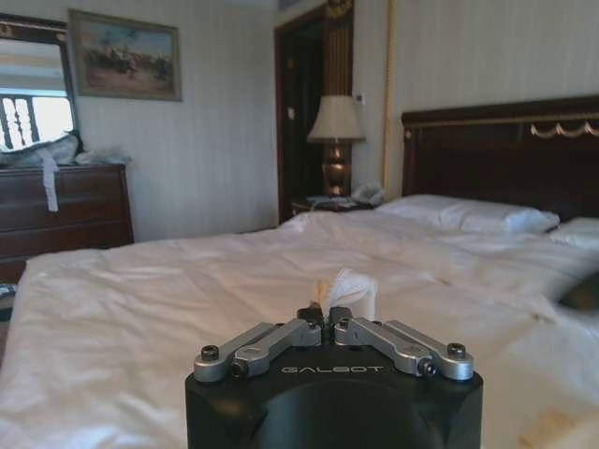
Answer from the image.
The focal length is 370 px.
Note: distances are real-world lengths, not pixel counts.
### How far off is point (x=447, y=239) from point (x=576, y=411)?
My estimate is 30.5 inches.

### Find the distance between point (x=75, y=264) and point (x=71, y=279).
Somewhere around 5.8 inches.

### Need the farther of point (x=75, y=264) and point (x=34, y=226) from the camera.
Point (x=34, y=226) lies farther out.

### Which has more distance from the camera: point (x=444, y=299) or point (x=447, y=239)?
That's point (x=447, y=239).

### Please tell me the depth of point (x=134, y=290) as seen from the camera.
41.3 inches from the camera.

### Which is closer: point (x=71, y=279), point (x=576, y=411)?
Point (x=576, y=411) is closer to the camera.

